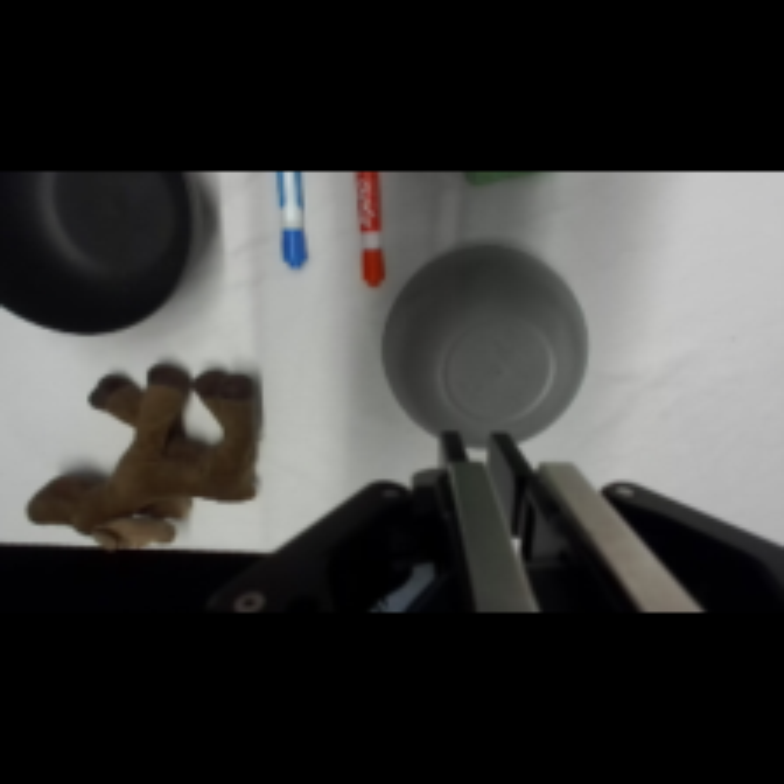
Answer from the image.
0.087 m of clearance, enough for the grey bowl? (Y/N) N
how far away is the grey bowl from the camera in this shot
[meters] 0.313 m
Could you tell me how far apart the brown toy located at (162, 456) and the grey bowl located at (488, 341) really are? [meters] 0.289 m
